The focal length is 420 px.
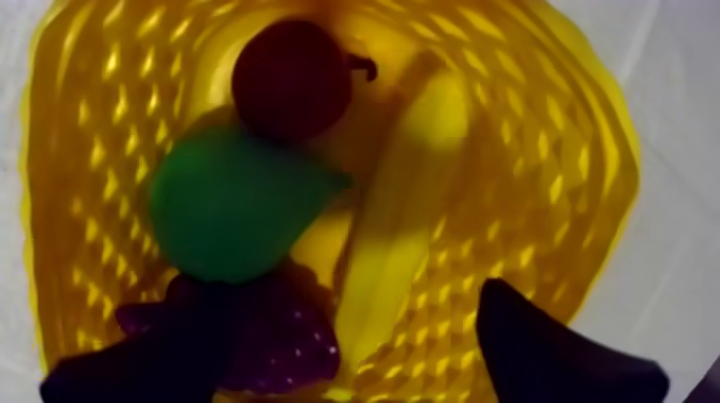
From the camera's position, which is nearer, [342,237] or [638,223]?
[342,237]

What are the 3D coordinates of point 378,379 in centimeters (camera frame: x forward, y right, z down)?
(21.1, 0.4, 9.5)

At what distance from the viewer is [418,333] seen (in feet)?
0.677

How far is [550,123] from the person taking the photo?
0.145 metres

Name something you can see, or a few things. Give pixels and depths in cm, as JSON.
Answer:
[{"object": "small red fruit", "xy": [293, 78], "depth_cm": 14.0}, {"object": "green pear", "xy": [230, 204], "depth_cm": 14.2}, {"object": "yellow basket", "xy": [556, 161], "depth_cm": 15.0}, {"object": "banana", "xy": [402, 214], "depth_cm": 18.6}]

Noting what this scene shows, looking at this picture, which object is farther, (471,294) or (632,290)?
(632,290)

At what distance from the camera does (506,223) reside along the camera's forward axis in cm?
17.5

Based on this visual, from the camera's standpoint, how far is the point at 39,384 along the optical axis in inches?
8.44

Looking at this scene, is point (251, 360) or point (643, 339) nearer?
point (251, 360)

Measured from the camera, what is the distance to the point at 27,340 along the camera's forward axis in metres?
0.202

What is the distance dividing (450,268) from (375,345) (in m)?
0.054

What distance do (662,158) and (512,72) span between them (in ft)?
0.605

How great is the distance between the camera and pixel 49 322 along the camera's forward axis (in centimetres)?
10.0

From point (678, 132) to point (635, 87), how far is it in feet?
0.205

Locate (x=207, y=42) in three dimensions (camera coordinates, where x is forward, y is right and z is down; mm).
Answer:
(150, -66, -65)

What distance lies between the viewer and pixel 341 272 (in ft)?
0.659

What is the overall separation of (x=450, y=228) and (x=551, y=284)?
0.065 meters

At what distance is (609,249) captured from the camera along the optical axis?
12.6 centimetres
